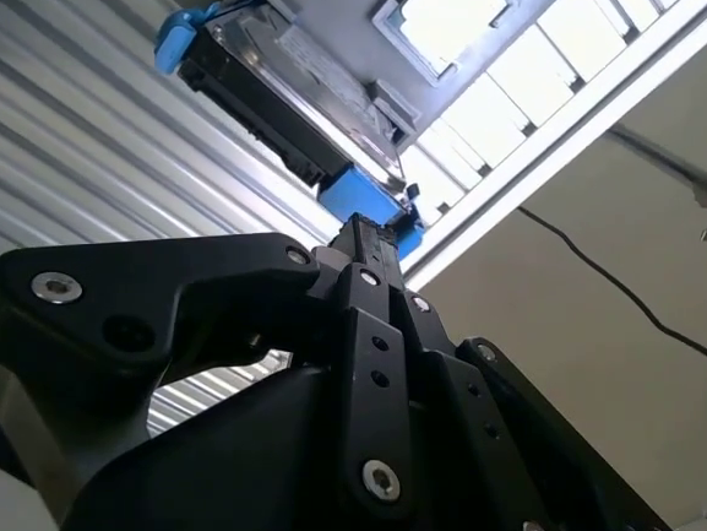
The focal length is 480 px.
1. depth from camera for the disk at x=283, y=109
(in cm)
17.2 cm
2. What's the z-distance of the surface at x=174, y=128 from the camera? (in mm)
327 mm
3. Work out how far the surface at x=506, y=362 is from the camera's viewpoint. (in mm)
113 mm
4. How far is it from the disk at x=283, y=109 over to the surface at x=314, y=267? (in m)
0.088 m
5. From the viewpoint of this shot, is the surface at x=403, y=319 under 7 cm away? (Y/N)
N
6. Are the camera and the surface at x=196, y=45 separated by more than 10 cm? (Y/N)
Y
